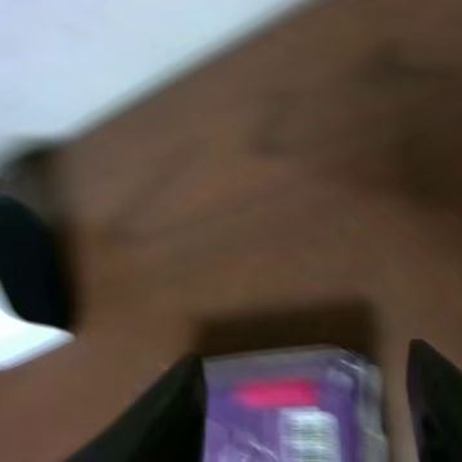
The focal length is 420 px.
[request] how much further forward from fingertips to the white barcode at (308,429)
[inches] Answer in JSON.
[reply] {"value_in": 2.4}
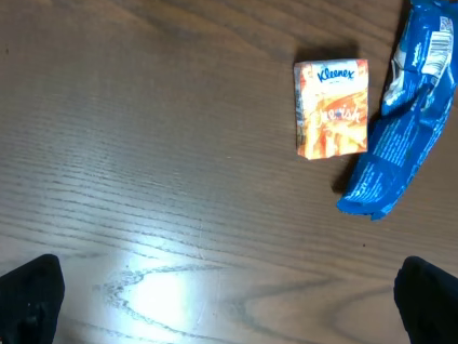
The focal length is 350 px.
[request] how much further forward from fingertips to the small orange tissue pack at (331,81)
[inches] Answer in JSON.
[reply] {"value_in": 7.3}
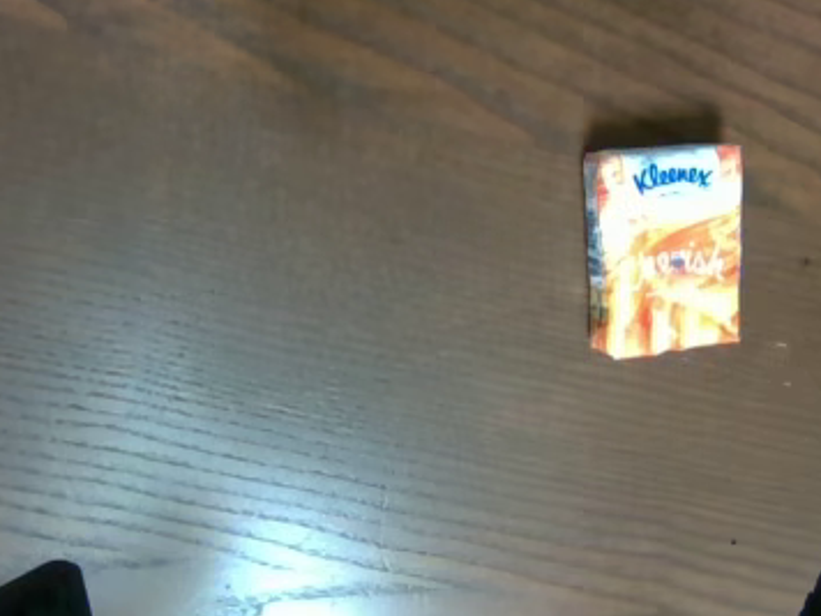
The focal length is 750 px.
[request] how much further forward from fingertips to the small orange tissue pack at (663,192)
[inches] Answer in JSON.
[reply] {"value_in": 7.4}
